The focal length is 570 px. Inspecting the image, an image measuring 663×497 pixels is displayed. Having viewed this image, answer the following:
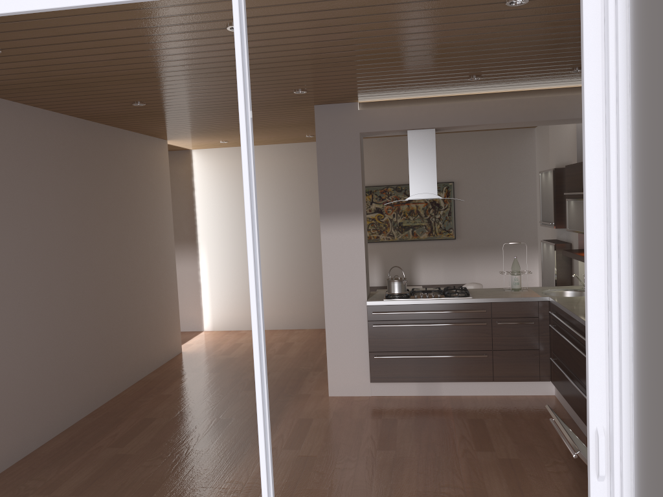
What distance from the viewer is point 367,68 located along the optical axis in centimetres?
387

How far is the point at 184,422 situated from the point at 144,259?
2.22m

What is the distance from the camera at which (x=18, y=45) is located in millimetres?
2990

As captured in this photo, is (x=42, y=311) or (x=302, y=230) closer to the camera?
(x=42, y=311)

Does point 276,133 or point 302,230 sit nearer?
point 276,133

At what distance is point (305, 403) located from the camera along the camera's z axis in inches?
206

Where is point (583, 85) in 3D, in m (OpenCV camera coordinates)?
(0.75, -0.49, 1.72)

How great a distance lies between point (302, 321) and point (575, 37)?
5842mm

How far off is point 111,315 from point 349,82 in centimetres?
332

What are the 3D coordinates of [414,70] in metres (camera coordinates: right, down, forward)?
(0.58, -1.24, 4.02)

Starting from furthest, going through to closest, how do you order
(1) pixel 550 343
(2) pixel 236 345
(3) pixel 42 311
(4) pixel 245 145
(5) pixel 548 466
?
(2) pixel 236 345
(1) pixel 550 343
(3) pixel 42 311
(5) pixel 548 466
(4) pixel 245 145

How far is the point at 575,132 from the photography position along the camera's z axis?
5413 millimetres

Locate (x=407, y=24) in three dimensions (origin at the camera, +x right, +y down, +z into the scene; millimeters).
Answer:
(392, -1154, 2962)

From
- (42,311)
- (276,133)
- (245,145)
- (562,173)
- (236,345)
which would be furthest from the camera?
(236,345)

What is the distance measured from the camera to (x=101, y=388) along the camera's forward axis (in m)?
5.48

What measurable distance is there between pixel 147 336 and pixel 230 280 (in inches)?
86.1

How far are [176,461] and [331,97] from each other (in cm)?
312

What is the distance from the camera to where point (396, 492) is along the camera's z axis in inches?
140

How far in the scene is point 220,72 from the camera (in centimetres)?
380

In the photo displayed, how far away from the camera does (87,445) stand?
452 cm

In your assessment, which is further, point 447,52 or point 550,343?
point 550,343

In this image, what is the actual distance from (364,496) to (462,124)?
3163 millimetres

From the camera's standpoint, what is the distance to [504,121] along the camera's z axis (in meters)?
5.00
